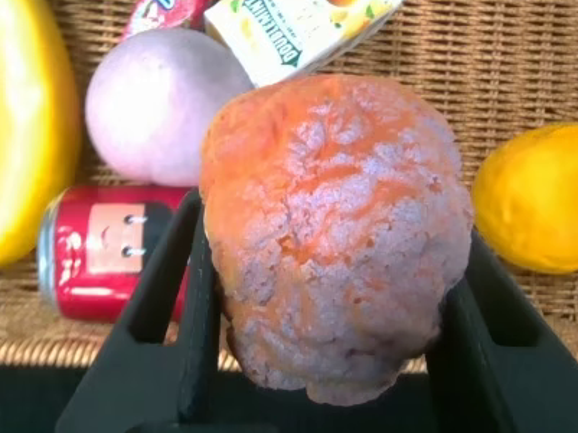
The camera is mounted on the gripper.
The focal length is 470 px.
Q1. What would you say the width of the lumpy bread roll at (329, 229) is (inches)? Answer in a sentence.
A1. To fit around the lumpy bread roll at (329, 229), the fingers should spread 2.1 inches.

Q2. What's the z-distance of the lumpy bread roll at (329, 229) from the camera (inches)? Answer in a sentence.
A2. The picture puts the lumpy bread roll at (329, 229) at a depth of 3.3 inches.

